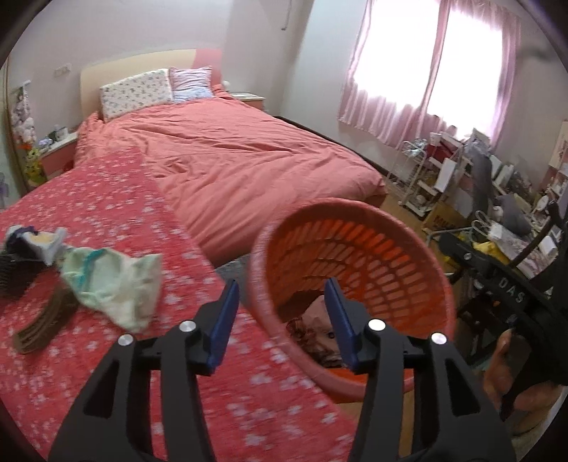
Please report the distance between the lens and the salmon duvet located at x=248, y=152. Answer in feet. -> 3.1 feet
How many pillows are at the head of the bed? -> There are two pillows.
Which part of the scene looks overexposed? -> the window
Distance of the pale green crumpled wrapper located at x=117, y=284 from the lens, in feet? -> 0.5 feet
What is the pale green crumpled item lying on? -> the red patterned surface
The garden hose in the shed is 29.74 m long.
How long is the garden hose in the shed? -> 29.74 m
